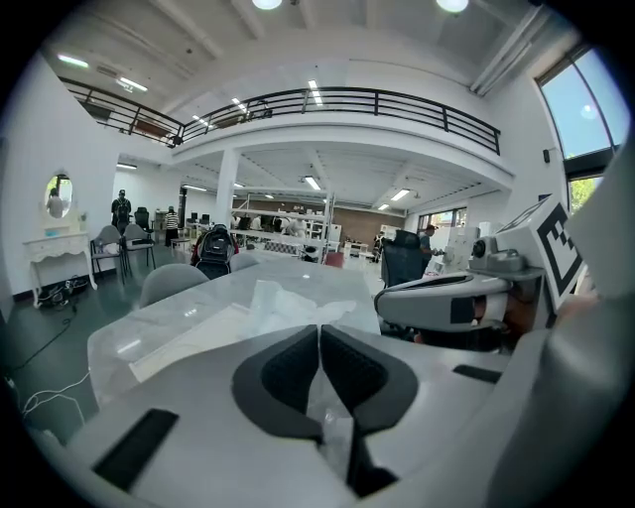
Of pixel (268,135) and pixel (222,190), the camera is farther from pixel (222,190).
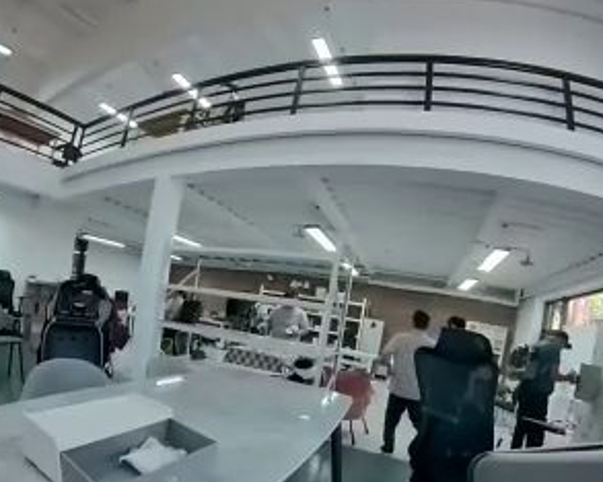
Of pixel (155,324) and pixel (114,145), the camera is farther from pixel (114,145).
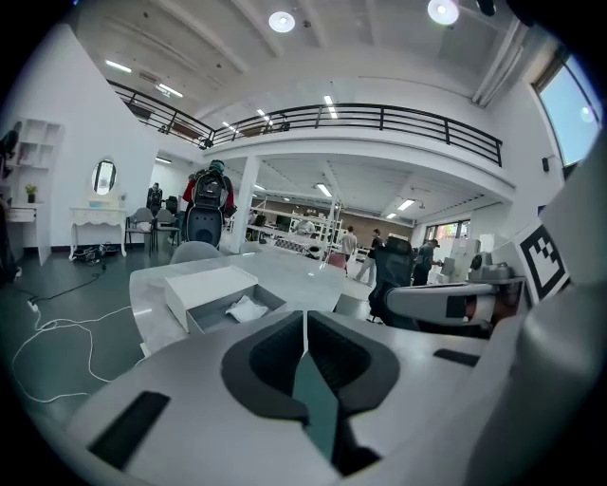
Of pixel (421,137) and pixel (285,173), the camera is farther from pixel (285,173).
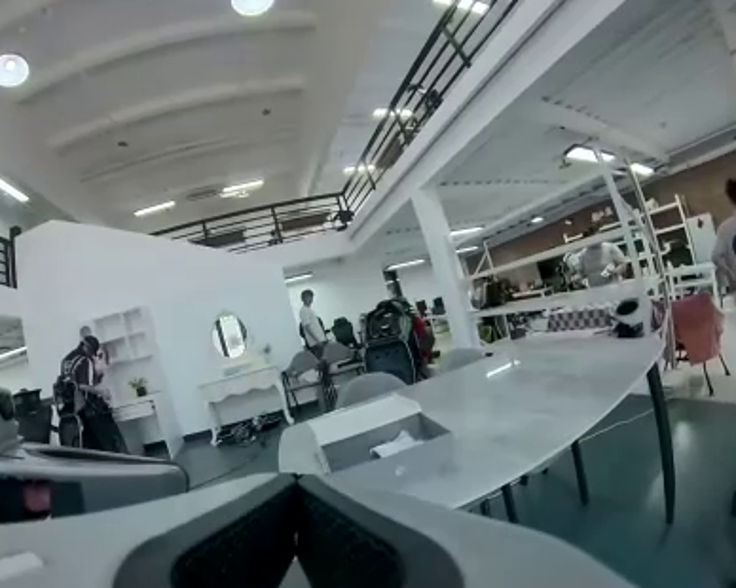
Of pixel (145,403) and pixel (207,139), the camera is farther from pixel (207,139).
